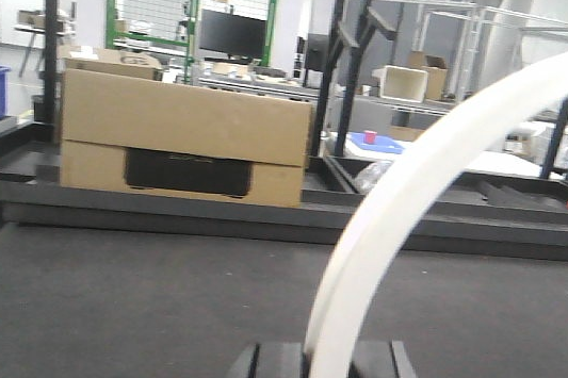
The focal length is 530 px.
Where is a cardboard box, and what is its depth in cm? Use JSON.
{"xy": [159, 138], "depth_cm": 97.4}
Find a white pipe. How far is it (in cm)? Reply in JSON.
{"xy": [431, 164], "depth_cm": 10.2}
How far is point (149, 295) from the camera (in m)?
0.822
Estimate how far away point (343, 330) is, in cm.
10.2
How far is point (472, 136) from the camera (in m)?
0.100
